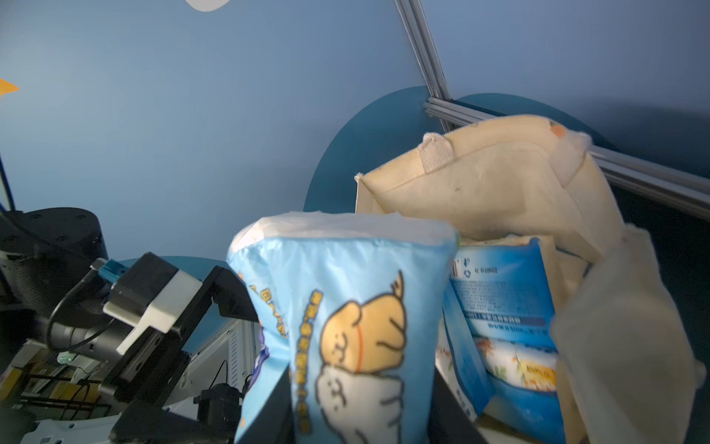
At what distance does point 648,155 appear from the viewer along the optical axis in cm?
35.2

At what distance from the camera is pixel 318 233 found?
0.226 ft

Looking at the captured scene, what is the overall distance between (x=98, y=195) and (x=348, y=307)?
64.6cm

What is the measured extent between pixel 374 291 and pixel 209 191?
1.948 feet

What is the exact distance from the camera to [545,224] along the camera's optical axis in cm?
29.4

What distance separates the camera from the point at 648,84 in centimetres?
30.1

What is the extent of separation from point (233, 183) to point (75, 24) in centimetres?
31.1

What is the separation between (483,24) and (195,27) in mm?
492

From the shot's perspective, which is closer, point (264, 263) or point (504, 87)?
point (264, 263)

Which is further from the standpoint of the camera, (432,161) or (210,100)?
(210,100)

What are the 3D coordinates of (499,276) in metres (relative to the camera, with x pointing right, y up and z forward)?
(0.143, -0.058, 0.244)

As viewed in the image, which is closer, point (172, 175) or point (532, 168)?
point (532, 168)

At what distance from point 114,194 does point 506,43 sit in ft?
2.515

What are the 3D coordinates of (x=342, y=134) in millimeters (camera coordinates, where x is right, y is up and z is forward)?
(-28, 180, 613)

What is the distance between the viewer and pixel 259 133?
0.539 metres

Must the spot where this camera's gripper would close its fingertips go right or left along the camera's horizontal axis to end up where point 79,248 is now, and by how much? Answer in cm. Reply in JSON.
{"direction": "left", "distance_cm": 22.5}

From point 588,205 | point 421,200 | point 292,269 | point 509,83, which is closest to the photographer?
point 292,269

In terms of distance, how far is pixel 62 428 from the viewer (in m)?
0.325

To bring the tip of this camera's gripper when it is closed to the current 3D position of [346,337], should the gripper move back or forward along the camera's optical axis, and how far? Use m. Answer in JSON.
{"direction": "back", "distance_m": 0.035}

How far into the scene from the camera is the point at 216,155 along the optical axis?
52.5cm

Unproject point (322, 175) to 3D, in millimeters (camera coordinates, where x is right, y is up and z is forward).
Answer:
(-80, 91, 643)

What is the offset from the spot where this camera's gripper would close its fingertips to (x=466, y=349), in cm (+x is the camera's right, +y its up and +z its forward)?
(11.1, -7.6, 15.2)

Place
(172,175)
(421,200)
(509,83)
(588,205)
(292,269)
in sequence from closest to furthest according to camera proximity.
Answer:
1. (292,269)
2. (588,205)
3. (421,200)
4. (509,83)
5. (172,175)

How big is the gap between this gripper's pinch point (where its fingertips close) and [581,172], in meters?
0.223

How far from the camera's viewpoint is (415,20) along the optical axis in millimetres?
522

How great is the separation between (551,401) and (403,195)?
22.7 cm

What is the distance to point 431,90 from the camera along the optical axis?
0.633m
